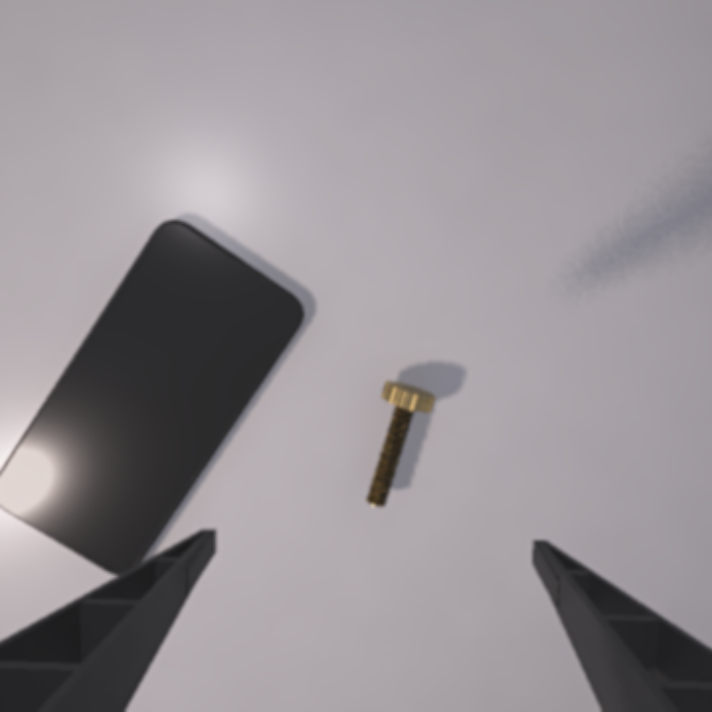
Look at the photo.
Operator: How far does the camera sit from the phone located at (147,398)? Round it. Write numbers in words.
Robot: Twenty-eight centimetres.
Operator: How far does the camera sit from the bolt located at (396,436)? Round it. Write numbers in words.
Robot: Twenty-seven centimetres.
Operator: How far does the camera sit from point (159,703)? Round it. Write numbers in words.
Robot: Thirty centimetres.
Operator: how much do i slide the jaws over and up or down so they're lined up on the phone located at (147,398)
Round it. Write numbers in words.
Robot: Left by ten centimetres / up by two centimetres.
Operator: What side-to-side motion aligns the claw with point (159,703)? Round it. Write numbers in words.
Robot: Left by eleven centimetres.
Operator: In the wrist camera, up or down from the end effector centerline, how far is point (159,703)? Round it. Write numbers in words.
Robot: Down by fourteen centimetres.
